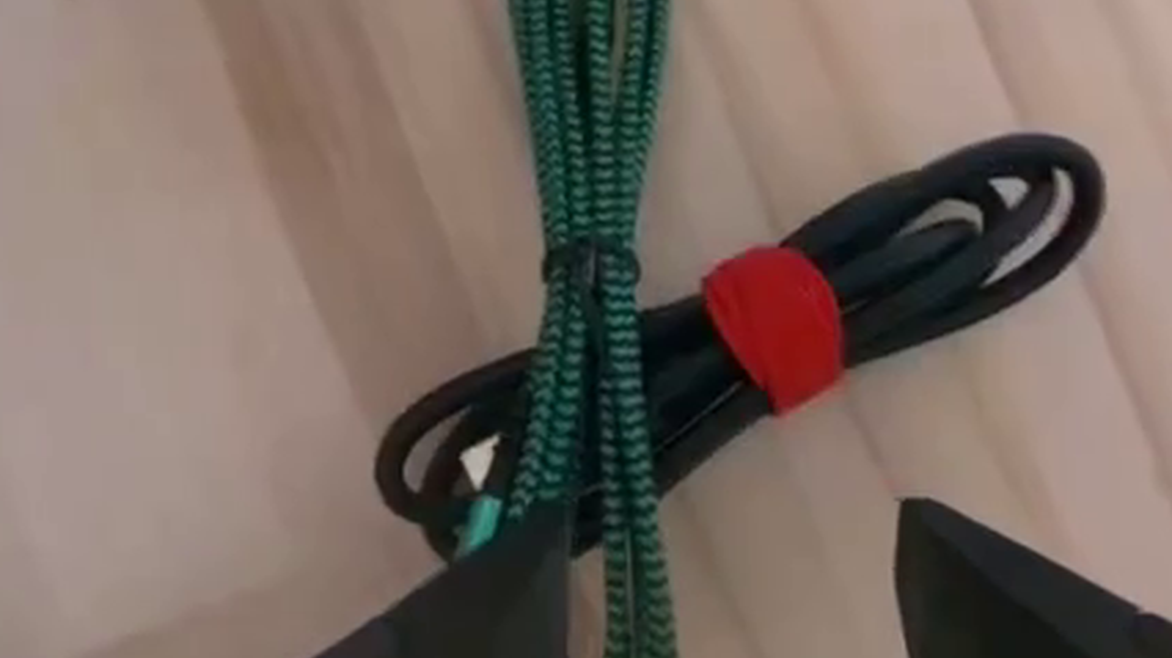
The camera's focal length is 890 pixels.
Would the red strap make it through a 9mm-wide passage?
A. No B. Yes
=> A
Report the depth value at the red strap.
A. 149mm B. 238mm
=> A
